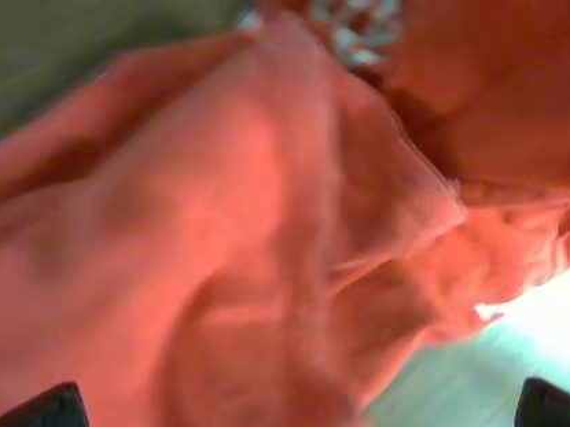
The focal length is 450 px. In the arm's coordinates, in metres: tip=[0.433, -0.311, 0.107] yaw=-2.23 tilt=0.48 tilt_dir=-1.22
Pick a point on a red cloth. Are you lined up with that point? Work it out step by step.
Red cloth: at (221, 260)
Where the gripper would land: (245, 322)
Gap right in the image ≈ -0.009 m
Gap up in the image ≈ 0.025 m
Image right, in the arm's axes = (cos(yaw), sin(yaw)) = (cos(-2.23), sin(-2.23)) = (-0.612, -0.790)
Image up, in the arm's axes = (-sin(yaw), cos(yaw)) = (0.790, -0.612)
Move = gap right × image right + gap up × image up = -0.009 × (-0.612, -0.790) + 0.025 × (0.790, -0.612) = (0.025, -0.008) m
Target = tip + move = (0.433, -0.311) + (0.025, -0.008) = (0.458, -0.319) m
Distance to move = √(0.025² + (-0.008)²) = 0.026 m
Lined up (within 0.02 m)? 0.026 ≥ 0.02, so no
